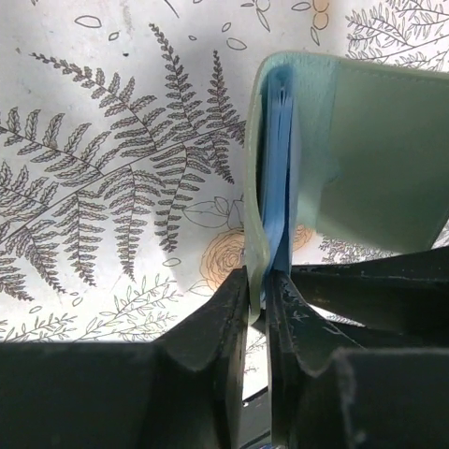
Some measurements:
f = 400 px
What's the fingertip-to-target distance if the target is the sage-green card holder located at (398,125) (centimetres)?
Answer: It measures 7.7 cm.
